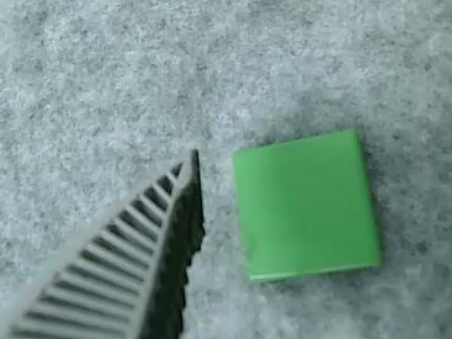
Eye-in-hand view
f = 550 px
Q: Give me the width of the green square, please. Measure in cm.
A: About 3.6 centimetres.
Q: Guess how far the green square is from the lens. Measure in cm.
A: About 14.5 centimetres.
